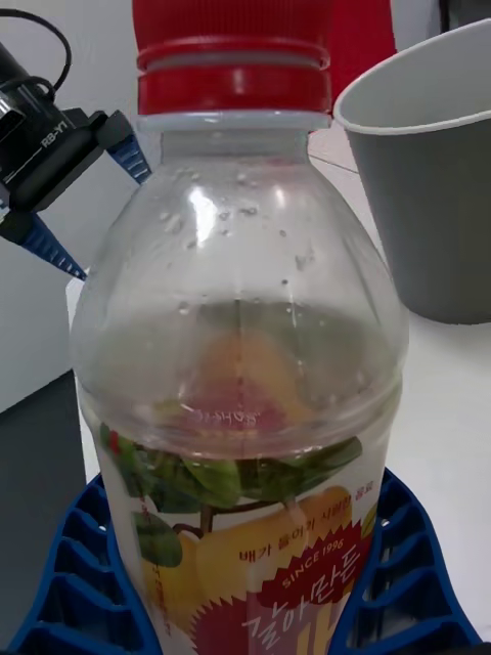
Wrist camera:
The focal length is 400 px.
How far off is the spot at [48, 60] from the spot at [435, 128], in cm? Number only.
128.6
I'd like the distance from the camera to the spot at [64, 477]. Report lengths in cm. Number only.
156.2
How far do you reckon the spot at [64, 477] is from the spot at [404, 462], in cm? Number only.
153.7
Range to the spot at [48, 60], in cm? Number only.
114.9
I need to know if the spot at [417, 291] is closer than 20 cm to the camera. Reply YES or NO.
NO
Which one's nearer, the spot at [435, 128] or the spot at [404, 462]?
spot at [435, 128]
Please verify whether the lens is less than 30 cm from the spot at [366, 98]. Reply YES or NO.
NO
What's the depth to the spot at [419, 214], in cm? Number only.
34.0
